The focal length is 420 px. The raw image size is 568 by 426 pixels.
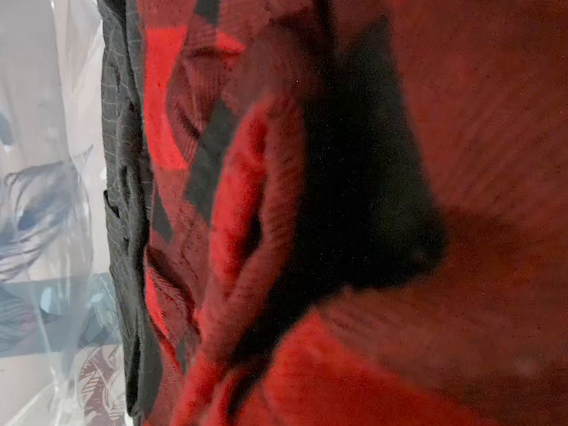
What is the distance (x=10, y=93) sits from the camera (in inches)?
16.58

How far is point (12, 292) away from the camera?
432 millimetres

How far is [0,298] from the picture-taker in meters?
0.43

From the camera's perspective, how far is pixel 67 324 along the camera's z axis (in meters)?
0.46

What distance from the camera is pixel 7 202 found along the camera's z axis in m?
0.43

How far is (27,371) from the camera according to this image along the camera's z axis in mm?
443
